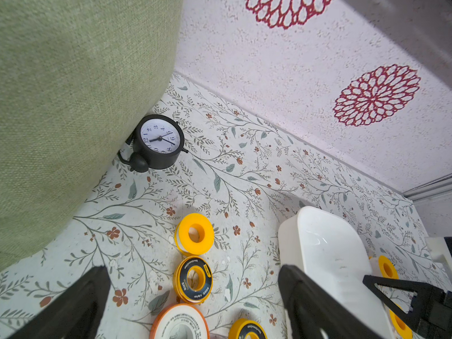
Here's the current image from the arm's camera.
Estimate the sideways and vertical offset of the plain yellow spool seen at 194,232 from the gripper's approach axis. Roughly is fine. 1 centimeter to the left, 14 centimeters down
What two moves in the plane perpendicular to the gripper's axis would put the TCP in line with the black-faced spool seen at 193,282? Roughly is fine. 1 centimeter left, 18 centimeters down
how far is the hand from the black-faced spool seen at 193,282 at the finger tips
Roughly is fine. 21 centimeters
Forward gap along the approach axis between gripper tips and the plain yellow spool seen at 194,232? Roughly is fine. 17 centimeters
